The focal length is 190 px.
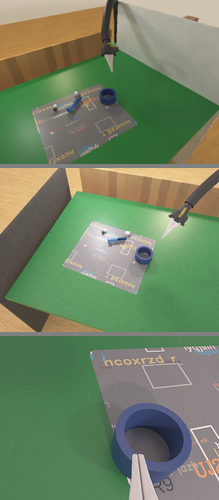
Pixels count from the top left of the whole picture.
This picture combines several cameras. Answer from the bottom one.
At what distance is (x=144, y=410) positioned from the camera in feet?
0.836

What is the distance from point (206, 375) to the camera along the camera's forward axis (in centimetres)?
38.6

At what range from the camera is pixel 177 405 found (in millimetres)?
327

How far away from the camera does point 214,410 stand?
0.330 m

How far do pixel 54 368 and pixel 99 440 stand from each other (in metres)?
0.164

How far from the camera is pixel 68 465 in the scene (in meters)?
0.245

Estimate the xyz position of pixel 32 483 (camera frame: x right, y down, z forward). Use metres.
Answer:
(-0.091, 0.077, 0.229)

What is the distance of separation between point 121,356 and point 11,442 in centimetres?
25.6

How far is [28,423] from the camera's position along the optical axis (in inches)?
10.77

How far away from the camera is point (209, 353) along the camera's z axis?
0.435 m

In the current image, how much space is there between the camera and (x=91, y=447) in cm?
26.3

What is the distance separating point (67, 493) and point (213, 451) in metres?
0.220

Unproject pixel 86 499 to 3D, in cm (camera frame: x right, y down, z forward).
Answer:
(-2.7, 9.6, 22.4)

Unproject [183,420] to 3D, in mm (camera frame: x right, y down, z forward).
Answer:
(125, 4, 309)

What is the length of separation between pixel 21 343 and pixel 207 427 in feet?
1.224

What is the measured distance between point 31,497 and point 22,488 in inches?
0.62

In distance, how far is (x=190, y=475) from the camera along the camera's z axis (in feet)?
0.836
